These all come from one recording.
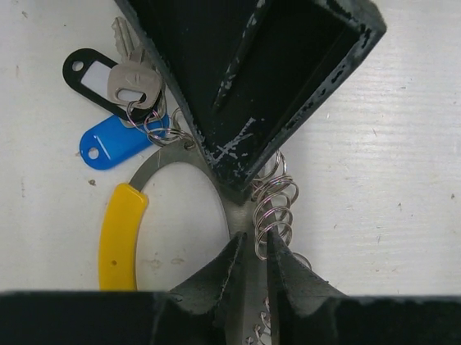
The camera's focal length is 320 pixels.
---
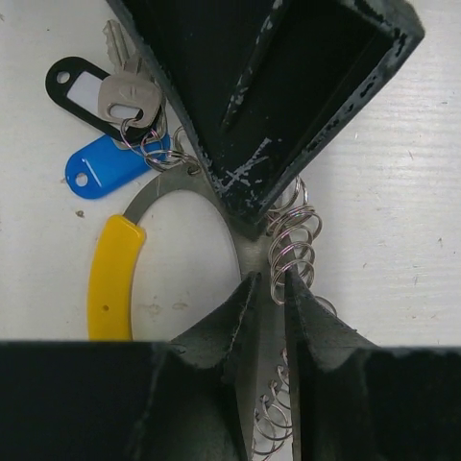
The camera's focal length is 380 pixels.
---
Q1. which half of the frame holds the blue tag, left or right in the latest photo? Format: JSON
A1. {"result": "left"}

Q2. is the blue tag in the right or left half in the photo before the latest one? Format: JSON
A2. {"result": "left"}

